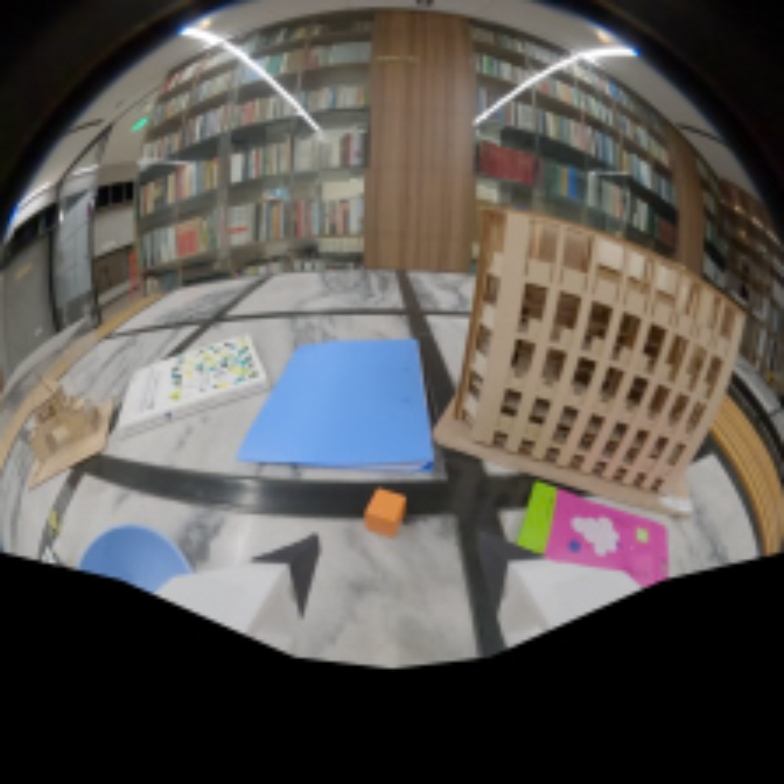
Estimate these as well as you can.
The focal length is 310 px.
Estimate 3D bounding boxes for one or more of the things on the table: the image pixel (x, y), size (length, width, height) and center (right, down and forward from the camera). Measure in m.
- orange cube: [386, 509], [0.033, 0.031, 0.030], [-0.005, 0.112, 0.262] m

